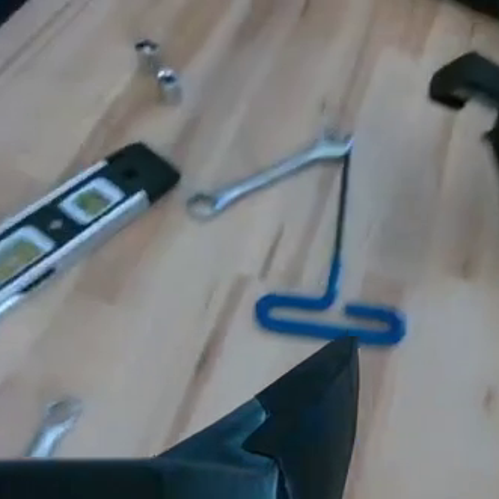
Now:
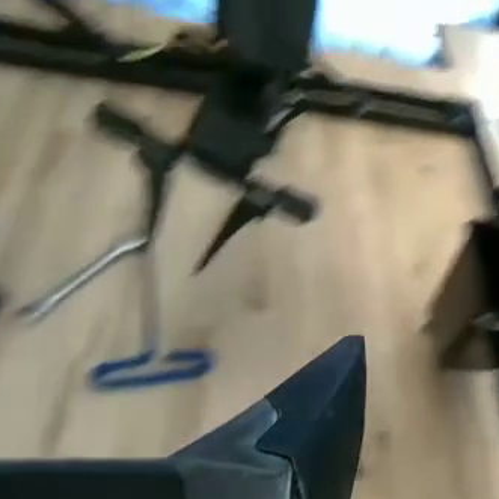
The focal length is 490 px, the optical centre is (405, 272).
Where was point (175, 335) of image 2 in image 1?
[359, 281]
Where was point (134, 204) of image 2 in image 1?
[342, 102]
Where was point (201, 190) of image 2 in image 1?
[419, 106]
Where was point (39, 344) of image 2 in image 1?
[206, 247]
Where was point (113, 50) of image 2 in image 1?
out of view
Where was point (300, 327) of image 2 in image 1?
out of view
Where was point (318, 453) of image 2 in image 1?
on the gripper
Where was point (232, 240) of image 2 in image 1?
[446, 178]
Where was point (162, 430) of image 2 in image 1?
hidden
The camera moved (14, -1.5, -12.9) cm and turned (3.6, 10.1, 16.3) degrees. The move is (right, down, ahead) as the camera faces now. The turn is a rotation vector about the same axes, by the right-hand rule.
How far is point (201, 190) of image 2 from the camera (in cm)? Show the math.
Same point in image 1: (419, 106)
Lens distortion: small
With the camera's turn undone = (419, 106) rotated by (-3.6, -10.1, -16.3) degrees = (291, 152)
Parallax in x = 291 - 201 = 90 px
Pixels from centre = 291 - 405 = -114 px
Depth = (focal length * move right - pixels from centre * move ahead) / parallax = (490 * 14 - (-114) * (-12.9)) / 90 = (6860 - 1470.6) / 90 = 5389.4 / 90 = 59.9 cm
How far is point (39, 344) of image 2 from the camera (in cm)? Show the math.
Same point in image 1: (206, 247)
Lens distortion: too large to triangulate
Depth by eye: about 43.8 cm
